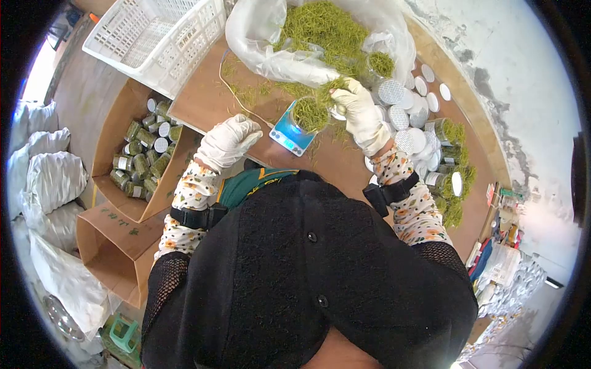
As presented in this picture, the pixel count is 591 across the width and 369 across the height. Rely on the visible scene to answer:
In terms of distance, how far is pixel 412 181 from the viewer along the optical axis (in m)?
0.32

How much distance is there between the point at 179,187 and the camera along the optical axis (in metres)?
0.29

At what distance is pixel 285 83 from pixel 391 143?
33.9 centimetres

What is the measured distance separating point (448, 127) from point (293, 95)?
531 mm

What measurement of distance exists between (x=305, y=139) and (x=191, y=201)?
33.4cm

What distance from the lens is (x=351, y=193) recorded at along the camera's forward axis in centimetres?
57.1

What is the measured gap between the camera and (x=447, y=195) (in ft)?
1.65

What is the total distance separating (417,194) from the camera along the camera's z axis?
0.30 meters

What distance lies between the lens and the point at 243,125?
0.32 meters

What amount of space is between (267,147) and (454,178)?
2.068 feet

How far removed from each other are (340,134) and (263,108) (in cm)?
23.4

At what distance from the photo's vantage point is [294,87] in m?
0.49

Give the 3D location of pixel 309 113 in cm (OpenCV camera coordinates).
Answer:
(2.5, -14.0, 37.7)

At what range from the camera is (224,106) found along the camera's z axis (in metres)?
0.47

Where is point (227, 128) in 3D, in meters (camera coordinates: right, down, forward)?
(-0.124, -0.093, 0.310)

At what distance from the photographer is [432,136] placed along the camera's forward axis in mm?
520

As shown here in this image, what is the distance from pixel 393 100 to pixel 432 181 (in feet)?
1.02

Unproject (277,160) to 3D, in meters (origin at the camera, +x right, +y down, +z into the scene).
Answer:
(-0.055, -0.056, 0.516)
